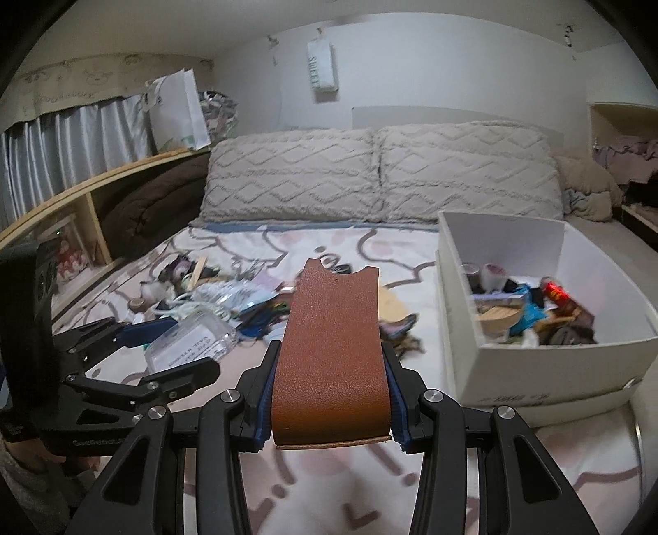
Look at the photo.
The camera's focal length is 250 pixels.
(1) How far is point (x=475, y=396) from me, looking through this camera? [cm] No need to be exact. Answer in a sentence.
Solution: The estimated depth of point (x=475, y=396) from the camera is 16 cm.
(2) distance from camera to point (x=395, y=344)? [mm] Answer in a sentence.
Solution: Point (x=395, y=344) sits 271 mm from the camera.
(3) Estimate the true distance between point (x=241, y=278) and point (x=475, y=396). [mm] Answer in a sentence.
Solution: The segment joining point (x=241, y=278) and point (x=475, y=396) has a length of 412 mm.
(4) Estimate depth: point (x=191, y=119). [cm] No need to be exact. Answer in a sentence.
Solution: Point (x=191, y=119) has a depth from the camera of 75 cm.
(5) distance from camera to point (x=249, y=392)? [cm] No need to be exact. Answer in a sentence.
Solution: The camera sees point (x=249, y=392) at a depth of 8 cm.
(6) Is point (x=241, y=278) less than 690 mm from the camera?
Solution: Yes
